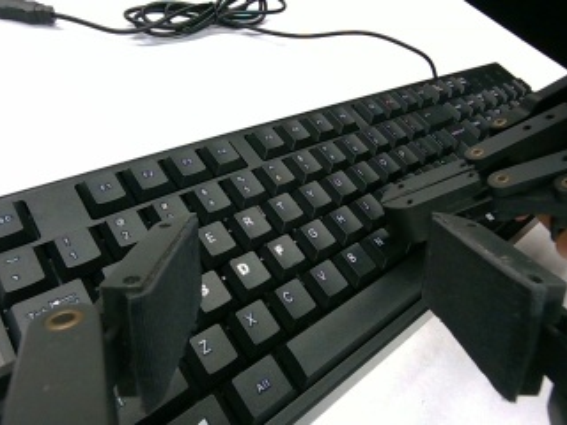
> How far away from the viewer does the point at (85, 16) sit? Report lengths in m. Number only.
0.265
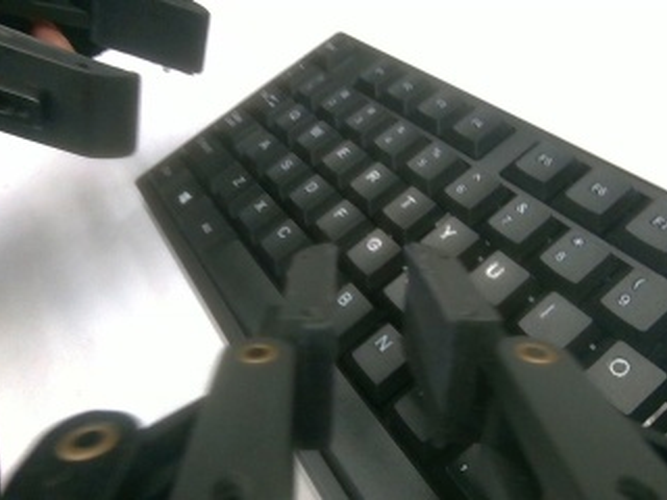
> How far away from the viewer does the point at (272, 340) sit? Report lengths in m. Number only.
0.072
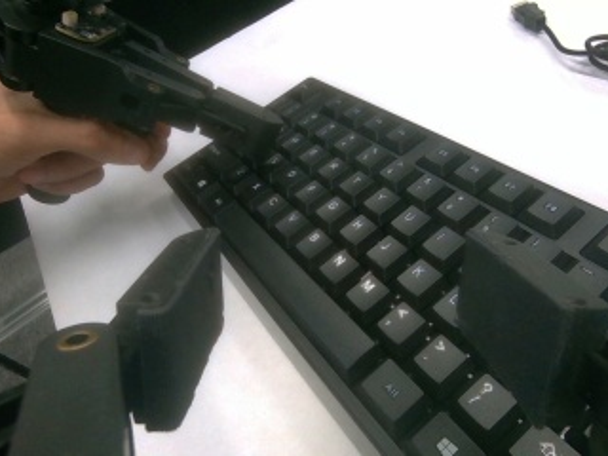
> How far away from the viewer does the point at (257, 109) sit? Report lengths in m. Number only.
0.227
